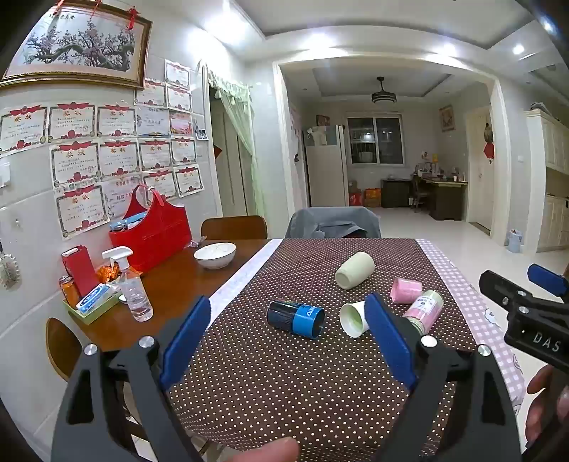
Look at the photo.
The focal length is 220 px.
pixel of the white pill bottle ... No white pill bottle visible.
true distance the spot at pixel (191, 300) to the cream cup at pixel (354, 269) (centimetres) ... 46.6
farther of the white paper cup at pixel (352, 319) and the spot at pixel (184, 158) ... spot at pixel (184, 158)
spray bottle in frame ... Y.
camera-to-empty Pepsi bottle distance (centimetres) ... Not found.
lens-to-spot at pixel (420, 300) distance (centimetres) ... 37.3
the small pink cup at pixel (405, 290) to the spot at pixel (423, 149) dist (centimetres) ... 520.8
